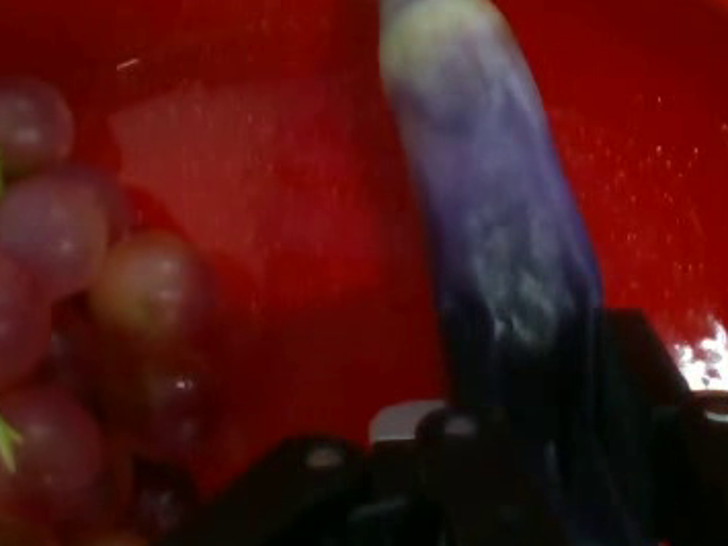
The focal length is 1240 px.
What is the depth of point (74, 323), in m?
0.204
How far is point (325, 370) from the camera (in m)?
0.241
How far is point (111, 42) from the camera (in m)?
0.235
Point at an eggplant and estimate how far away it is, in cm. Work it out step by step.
Pixel: (513, 263)
Edges: (429, 258), (583, 225)
Apparent size = sqrt((583 - 429)^2 + (258 - 225)^2) = 157 px
Real size ≈ 2.6 cm
Depth = focal length * real size / apparent size = 1240 * 2.6 / 157 = 20.5 cm
